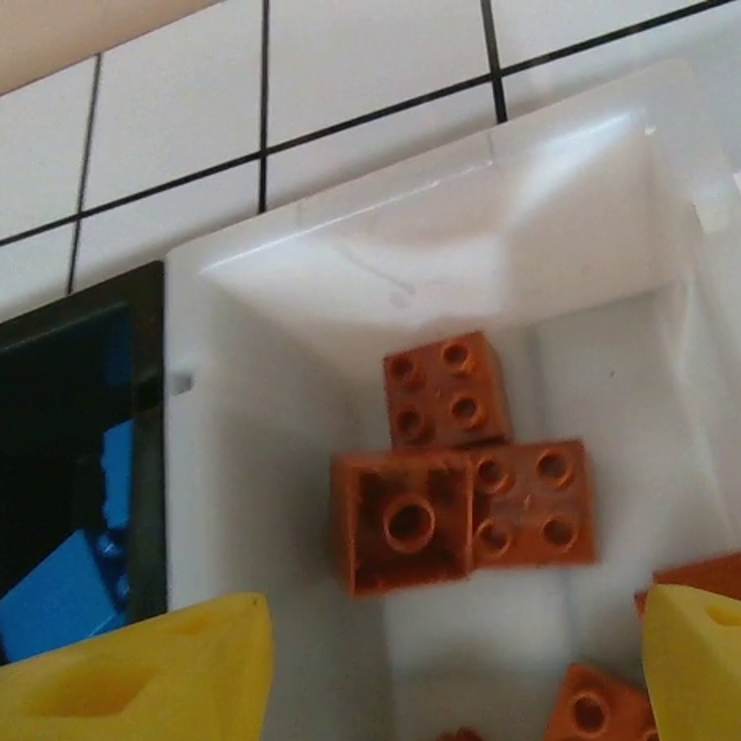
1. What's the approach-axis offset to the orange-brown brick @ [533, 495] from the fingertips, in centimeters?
roughly 6.2 centimetres
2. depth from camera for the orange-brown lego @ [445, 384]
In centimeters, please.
roughly 17.5 centimetres
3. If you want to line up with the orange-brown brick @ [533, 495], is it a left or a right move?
right
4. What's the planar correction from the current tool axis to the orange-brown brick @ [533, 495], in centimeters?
right: 2.1 centimetres, down: 2.2 centimetres
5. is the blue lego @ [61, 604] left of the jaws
yes
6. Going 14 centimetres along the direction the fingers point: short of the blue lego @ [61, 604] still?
no
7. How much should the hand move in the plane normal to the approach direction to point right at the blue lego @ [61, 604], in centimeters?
left: 11.4 centimetres, down: 6.6 centimetres
